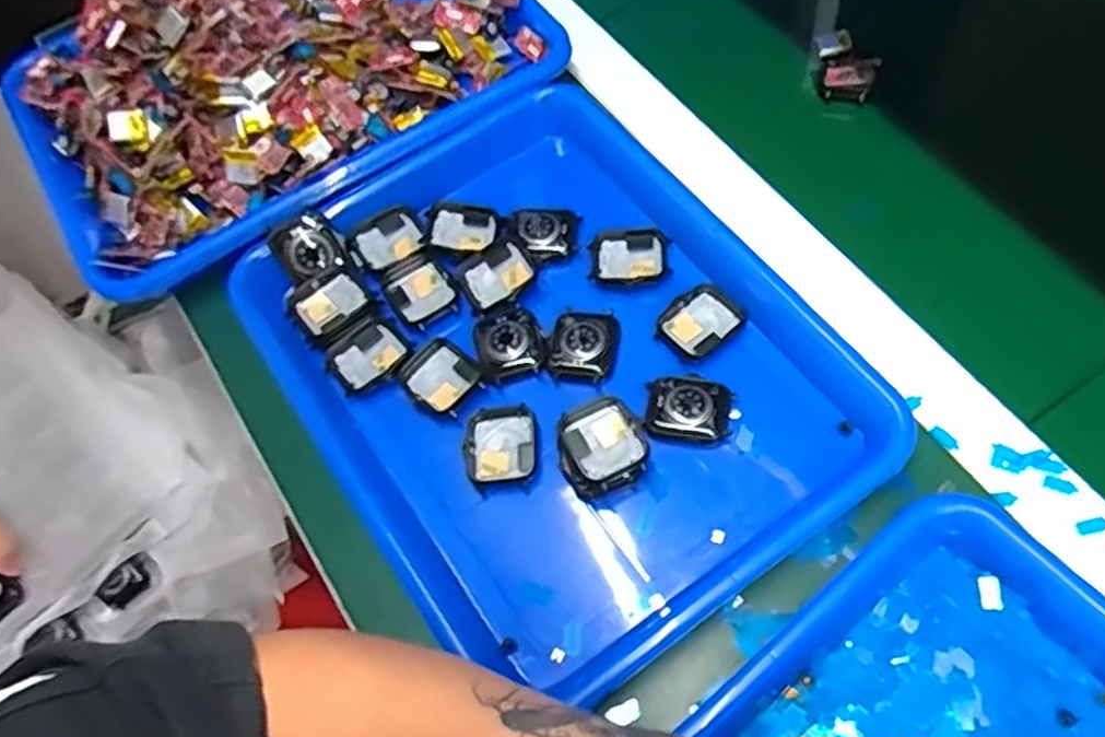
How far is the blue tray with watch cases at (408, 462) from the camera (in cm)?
42.2
